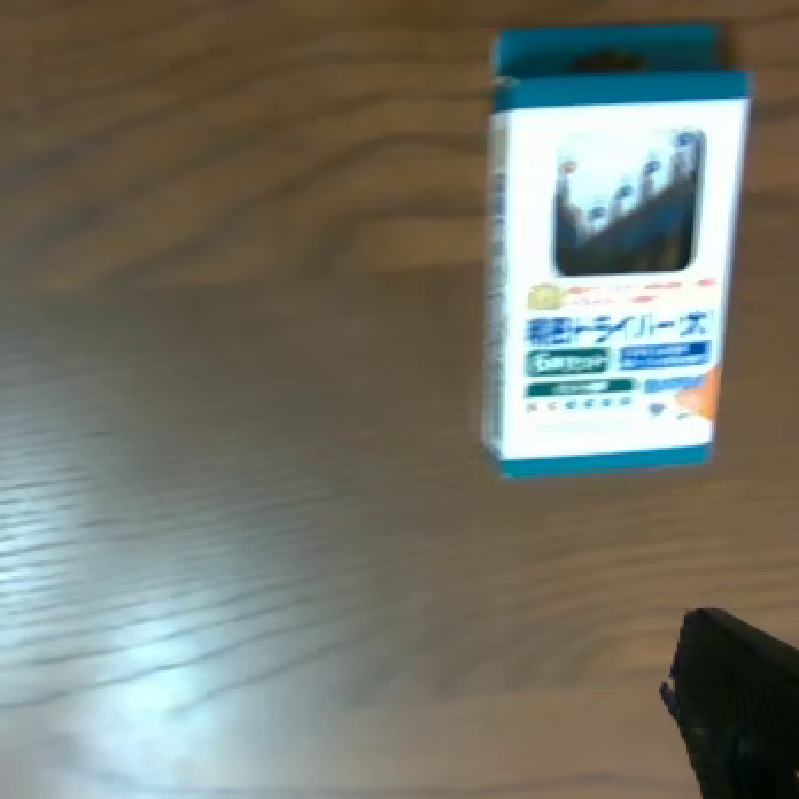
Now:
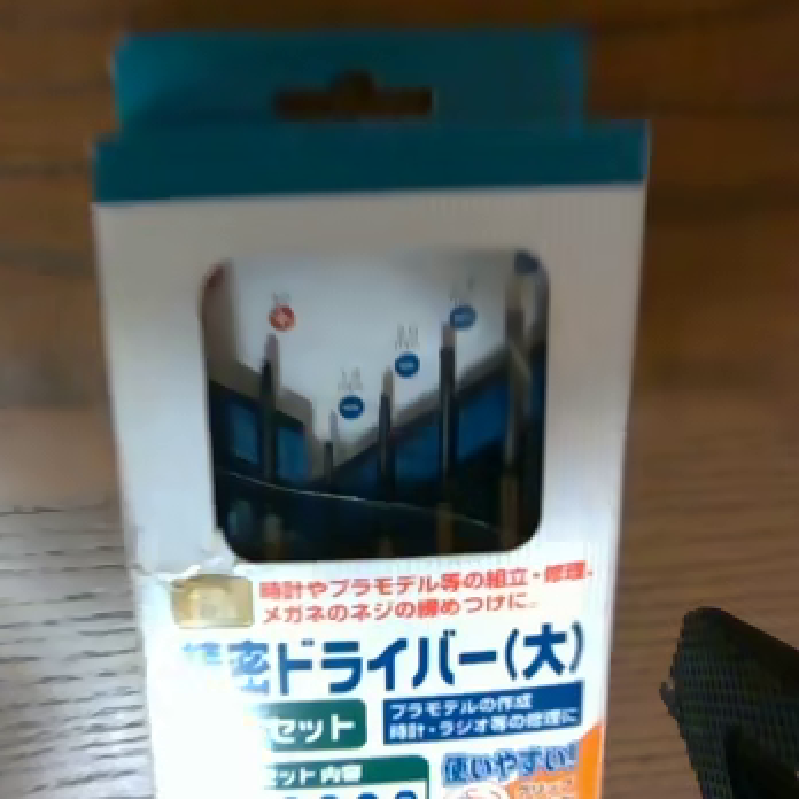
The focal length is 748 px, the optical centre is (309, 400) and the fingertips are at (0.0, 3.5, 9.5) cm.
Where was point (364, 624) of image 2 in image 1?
[613, 307]
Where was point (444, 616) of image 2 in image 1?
[651, 303]
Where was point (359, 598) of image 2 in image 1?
[611, 294]
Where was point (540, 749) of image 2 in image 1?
[689, 376]
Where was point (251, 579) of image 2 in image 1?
[564, 285]
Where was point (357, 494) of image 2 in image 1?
[603, 250]
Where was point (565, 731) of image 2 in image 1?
[701, 366]
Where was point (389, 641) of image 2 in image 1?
[624, 316]
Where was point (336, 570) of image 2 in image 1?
[602, 280]
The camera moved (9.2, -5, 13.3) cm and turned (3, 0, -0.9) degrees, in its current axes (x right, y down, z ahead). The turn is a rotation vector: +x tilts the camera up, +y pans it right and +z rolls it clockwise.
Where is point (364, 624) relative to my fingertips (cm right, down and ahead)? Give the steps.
In image 1: (613, 307)
Lens distortion: small
With the camera's turn undone = (613, 307) rotated by (-3, 0, 0.9) degrees = (613, 351)
Disparity in y = 351 - 624 = -273 px
Pixels from centre = 351 - 400 = -49 px
Depth = (focal length · move down - pixels from centre · move ahead) / disparity = (748 · (-5) - (-49) · 13.3) / (-273) = (-3740 - (-651.7)) / (-273) = -3088.3 / (-273) = 11.3 cm
Right of the camera = (x - centre x) · depth / focal length = (364 - 309) · 11.3 / 748 = 0.8 cm
Down from the camera = (y - centre y) · depth / focal length = (624 - 400) · 11.3 / 748 = 3.4 cm
Offset = (right, down, depth) - fingertips = (0.8, 3.4, 11.3) - (0.0, 3.5, 9.5) = (0.8, -0.1, 1.8) cm
Would the fingertips close on that exact spot? no
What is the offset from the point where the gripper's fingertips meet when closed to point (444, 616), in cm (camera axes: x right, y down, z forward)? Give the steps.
In image 1: (651, 303)
Lens distortion: small
With the camera's turn undone = (651, 303) rotated by (-3, 0, 0.9) degrees = (650, 348)
Disparity in y = 348 - 616 = -268 px
Pixels from centre = 348 - 400 = -52 px
Depth = (focal length · move down - pixels from centre · move ahead) / disparity = (748 · (-5) - (-52) · 13.3) / (-268) = (-3740 - (-691.6)) / (-268) = -3048.4 / (-268) = 11.4 cm
Right of the camera = (x - centre x) · depth / focal length = (444 - 309) · 11.4 / 748 = 2.1 cm
Down from the camera = (y - centre y) · depth / focal length = (616 - 400) · 11.4 / 748 = 3.3 cm
Offset = (right, down, depth) - fingertips = (2.1, 3.3, 11.4) - (0.0, 3.5, 9.5) = (2.1, -0.2, 1.9) cm
Would the fingertips close on that exact spot? no
